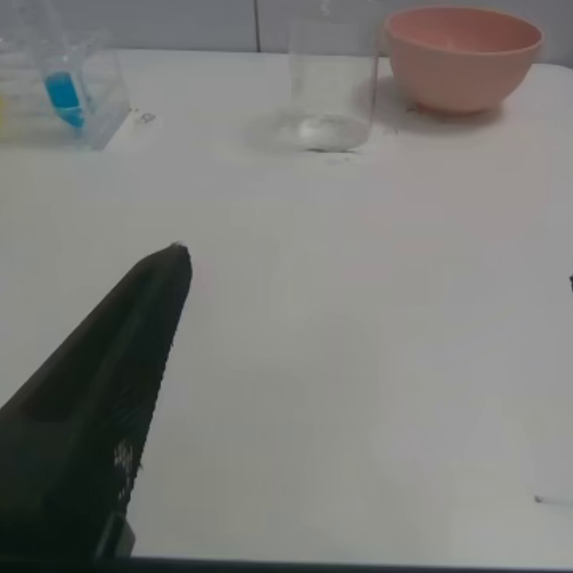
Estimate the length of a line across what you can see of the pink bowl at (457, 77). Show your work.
Physical size ≈ 12.4 cm
Edge pixels: (392, 60), (532, 60)
Size in pixels = 532 − 392 = 140 px
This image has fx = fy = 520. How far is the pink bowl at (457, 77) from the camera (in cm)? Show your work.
Depth = focal length × physical size ÷ size in pixels = 520 × 12.4 ÷ 140 = 46.1 cm
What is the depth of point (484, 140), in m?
0.476
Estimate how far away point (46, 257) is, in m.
0.341
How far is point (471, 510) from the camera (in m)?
0.222
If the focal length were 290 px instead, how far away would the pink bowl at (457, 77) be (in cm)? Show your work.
Depth = focal length × physical size ÷ size in pixels = 290 × 12.4 ÷ 140 = 25.7 cm
